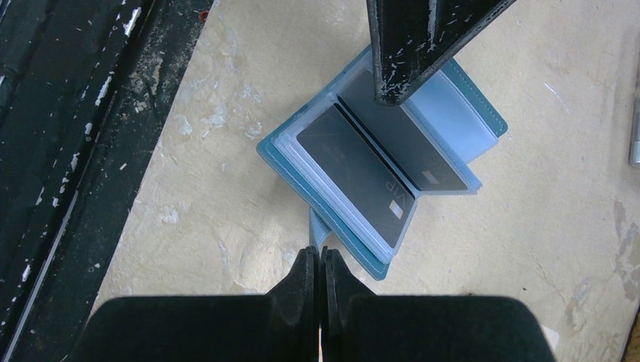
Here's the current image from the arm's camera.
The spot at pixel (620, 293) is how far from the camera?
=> 29.2 cm
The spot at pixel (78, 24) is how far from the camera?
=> 19.0 cm
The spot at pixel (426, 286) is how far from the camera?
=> 24.6 cm
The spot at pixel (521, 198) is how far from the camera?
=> 26.5 cm
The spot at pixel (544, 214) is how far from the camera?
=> 27.1 cm
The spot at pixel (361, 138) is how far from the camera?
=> 21.1 cm
